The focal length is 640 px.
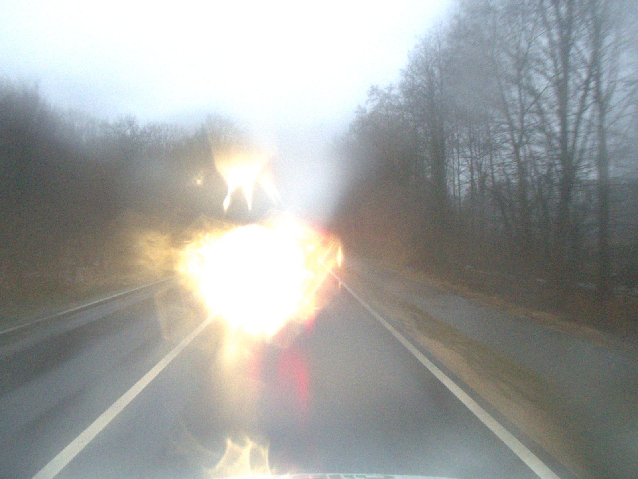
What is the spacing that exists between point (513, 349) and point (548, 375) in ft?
4.87

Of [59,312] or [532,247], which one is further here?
[532,247]

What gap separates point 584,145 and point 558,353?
624 inches

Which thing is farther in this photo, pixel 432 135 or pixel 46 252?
pixel 432 135

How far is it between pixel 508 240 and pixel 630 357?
1870 cm

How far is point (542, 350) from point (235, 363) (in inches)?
193

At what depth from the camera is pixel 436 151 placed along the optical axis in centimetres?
3774

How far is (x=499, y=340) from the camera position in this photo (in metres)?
10.1

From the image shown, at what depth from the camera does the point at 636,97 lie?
65.4ft

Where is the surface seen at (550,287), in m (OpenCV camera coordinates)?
(8.69, 1.70, 24.37)

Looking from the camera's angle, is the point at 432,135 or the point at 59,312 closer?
the point at 59,312

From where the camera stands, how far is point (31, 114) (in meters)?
29.8

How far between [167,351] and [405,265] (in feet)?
115

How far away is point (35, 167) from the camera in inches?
1228

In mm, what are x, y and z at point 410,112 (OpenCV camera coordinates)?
(5491, -7245, 38694)

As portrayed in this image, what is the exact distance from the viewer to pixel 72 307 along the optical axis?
46.2 ft

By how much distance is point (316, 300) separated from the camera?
25.1 m

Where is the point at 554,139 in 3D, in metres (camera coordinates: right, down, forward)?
(8.78, -3.55, 24.10)

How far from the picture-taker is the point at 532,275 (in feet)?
83.1

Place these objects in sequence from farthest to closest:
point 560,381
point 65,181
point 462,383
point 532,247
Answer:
point 65,181 > point 532,247 > point 560,381 > point 462,383

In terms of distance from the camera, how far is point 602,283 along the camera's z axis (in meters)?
19.2

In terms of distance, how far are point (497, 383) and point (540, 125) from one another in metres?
18.7

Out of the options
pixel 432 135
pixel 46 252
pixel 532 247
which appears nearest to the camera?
pixel 532 247
